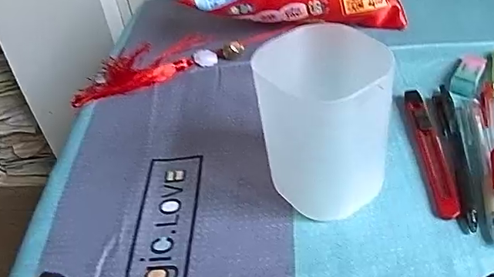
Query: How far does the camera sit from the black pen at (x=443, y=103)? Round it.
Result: Approximately 35 centimeters
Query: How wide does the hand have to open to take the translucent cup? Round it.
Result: Approximately 7 centimeters
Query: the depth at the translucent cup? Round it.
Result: Approximately 28 centimeters
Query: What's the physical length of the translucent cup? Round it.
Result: Approximately 12 centimeters
